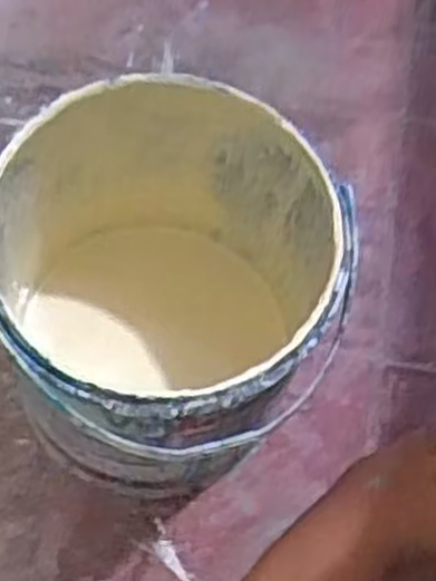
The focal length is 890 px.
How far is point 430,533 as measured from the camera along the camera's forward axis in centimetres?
33.3

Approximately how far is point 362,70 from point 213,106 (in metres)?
0.279

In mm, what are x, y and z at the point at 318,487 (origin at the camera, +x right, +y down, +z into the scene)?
(65, 127, 568)

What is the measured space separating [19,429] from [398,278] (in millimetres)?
285

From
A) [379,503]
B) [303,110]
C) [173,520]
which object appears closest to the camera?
[379,503]

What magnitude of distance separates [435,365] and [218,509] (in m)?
0.180

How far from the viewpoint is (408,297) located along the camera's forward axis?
25.14 inches

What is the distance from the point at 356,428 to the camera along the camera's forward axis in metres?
0.586

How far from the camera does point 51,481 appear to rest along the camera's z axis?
0.552m

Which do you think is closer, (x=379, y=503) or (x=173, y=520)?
(x=379, y=503)

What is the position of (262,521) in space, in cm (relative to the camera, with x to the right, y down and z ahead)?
(2.9, 14.6, 55.6)

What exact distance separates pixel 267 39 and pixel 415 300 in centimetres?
24.1

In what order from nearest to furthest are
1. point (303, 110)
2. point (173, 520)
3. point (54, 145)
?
point (54, 145)
point (173, 520)
point (303, 110)

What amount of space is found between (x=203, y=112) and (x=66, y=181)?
0.308ft

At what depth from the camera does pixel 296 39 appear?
0.731 meters

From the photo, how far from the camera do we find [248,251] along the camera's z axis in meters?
0.576

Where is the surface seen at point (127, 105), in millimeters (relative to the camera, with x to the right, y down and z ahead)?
(-46, -93, 461)

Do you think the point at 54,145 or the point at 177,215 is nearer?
the point at 54,145

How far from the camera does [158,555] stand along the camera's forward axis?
0.540m

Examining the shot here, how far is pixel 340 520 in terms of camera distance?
36.1 centimetres

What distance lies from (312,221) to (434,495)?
0.182 meters

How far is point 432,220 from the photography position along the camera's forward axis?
2.183 ft
